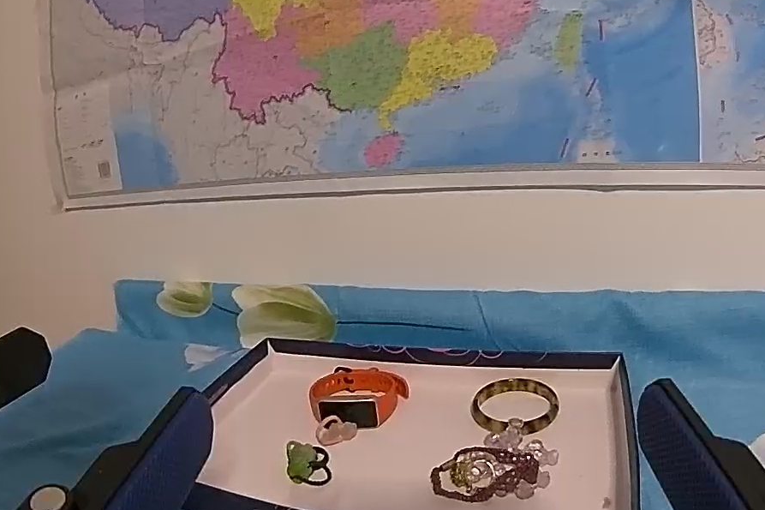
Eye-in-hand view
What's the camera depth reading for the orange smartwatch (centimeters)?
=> 34.7 cm.
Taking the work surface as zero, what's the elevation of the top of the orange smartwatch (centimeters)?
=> 2.3 cm.
